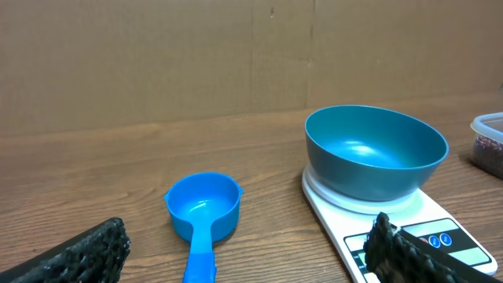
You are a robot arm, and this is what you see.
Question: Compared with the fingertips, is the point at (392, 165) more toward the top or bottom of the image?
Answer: top

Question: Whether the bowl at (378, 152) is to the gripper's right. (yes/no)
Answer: yes

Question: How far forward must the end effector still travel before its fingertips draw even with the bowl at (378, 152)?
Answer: 27.2 cm

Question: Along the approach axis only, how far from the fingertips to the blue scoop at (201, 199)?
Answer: 20.4 cm

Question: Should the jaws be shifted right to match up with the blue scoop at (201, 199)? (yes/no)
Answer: no

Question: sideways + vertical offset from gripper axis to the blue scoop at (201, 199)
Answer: left: 6.8 cm; down: 14.8 cm

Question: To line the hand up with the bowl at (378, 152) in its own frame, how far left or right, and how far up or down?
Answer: right: 19.3 cm; down: 11.2 cm

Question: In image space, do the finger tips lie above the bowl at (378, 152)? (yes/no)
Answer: no

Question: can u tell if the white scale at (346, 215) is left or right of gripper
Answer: right

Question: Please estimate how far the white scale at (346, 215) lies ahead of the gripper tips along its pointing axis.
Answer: 16.5 cm

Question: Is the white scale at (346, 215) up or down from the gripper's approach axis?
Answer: down

